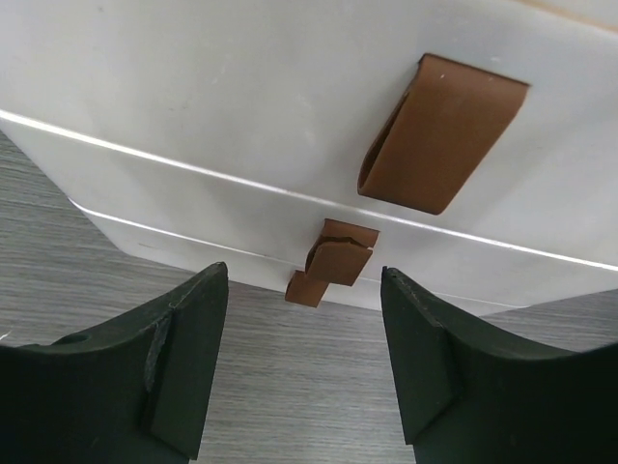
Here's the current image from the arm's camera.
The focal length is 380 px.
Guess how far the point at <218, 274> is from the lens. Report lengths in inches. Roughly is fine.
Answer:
Approximately 5 in
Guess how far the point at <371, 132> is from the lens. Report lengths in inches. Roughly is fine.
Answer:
Approximately 3 in
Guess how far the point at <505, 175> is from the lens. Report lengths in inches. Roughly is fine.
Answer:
Approximately 4 in
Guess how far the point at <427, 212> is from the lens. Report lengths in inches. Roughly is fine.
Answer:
Approximately 4 in
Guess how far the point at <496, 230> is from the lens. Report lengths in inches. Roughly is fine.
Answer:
Approximately 5 in
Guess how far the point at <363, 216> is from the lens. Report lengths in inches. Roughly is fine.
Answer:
Approximately 5 in
